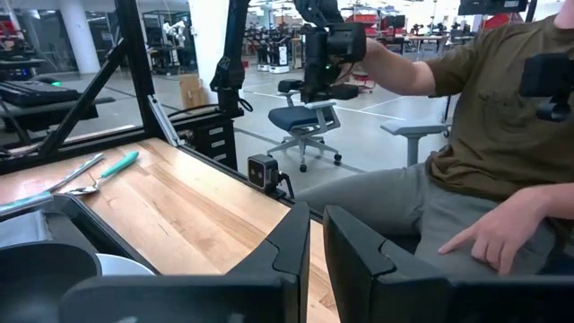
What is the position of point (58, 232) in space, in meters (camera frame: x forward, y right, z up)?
(0.387, -0.311, -0.093)

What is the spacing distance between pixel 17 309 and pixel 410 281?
31.6cm

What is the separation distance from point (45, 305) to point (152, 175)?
33.8 centimetres

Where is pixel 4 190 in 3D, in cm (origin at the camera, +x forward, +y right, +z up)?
(50.6, -50.1, -4.7)

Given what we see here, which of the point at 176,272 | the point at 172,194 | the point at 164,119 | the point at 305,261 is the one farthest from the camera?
the point at 164,119

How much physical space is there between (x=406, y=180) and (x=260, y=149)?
6.334 feet

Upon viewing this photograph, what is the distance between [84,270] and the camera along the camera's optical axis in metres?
0.230

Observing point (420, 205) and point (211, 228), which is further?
point (420, 205)

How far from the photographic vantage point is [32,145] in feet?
2.070

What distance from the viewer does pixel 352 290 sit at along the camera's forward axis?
7.1 cm

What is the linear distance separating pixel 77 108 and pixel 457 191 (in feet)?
2.719

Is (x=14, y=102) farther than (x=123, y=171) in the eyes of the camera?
Yes

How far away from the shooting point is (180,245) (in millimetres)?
370

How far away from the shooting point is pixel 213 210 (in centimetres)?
44.3

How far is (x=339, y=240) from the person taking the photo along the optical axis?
8.0 centimetres

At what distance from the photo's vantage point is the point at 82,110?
65.1cm

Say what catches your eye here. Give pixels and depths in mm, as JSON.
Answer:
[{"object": "seated person", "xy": [485, 153], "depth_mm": 543}]

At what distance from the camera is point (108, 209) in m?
0.450
